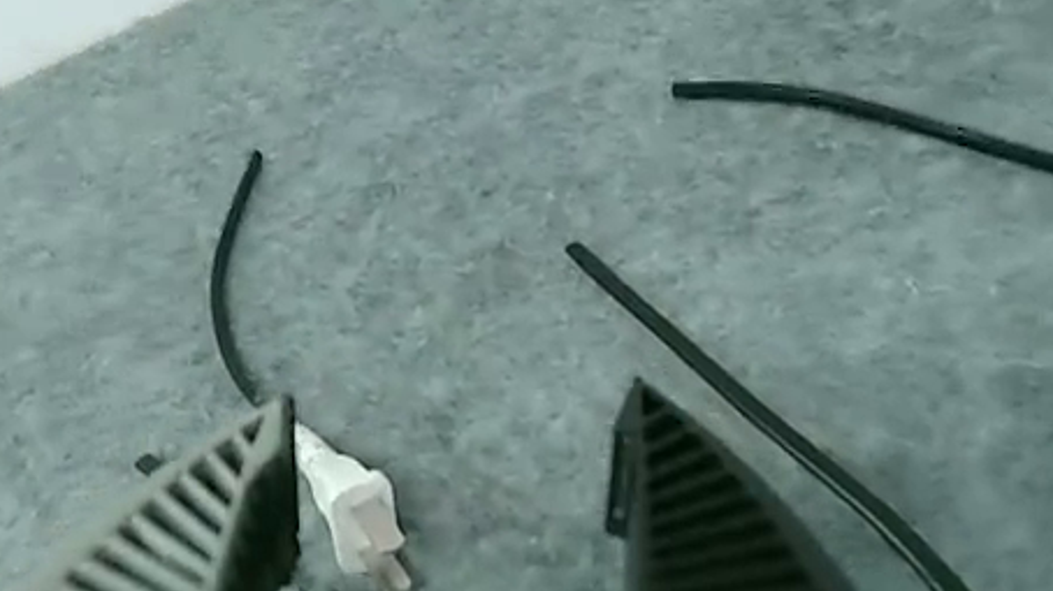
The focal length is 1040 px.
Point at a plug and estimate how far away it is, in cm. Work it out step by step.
Location: (351, 494)
Endpoints: (324, 519), (391, 491)
Size in the image = sqrt((391 - 324)**2 + (519 - 491)**2) = 73 px
True size ~ 1.5 cm
Distance from the camera = focal length * true size / size in the image = 1040 * 1.5 / 73 = 21.4 cm
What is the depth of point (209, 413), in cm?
27.7
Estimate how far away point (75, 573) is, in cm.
9.6
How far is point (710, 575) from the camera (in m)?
0.095
